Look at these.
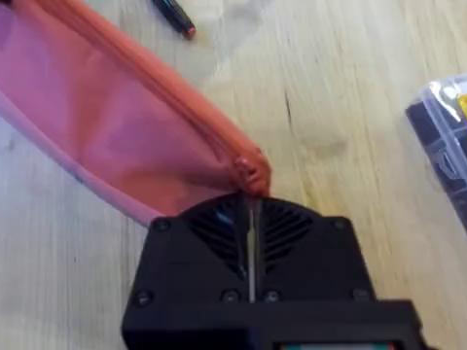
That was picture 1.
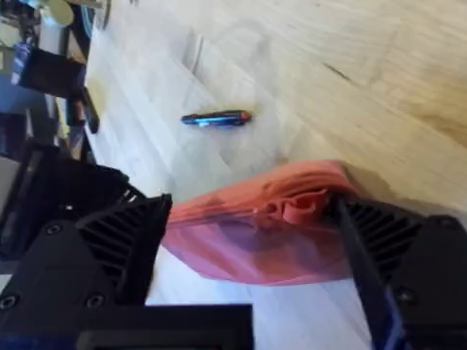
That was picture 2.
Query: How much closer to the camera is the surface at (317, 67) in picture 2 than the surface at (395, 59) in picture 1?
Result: 2.5 inches
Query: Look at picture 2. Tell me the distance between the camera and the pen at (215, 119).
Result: 14.6 inches
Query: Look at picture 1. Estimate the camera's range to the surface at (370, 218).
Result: 10.8 inches
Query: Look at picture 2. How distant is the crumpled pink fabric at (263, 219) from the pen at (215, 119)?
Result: 7.5 inches
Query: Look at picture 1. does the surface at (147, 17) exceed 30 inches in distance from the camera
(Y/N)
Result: N
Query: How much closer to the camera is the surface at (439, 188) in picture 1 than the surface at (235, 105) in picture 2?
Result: 2.8 inches
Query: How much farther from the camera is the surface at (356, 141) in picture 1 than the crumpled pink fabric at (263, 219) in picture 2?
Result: 3.6 inches
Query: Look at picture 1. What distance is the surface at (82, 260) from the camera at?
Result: 9.5 inches
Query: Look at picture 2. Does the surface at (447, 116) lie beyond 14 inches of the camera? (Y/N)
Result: N
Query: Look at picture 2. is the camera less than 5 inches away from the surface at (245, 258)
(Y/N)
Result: N
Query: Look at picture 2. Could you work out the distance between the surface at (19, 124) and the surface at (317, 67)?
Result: 126.9 inches
